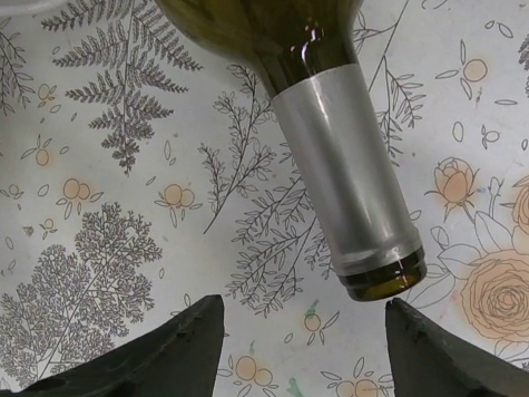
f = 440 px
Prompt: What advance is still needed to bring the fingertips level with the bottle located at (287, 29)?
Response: 4.1 cm

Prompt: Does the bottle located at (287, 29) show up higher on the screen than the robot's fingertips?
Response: yes

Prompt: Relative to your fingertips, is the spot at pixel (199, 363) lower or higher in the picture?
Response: lower

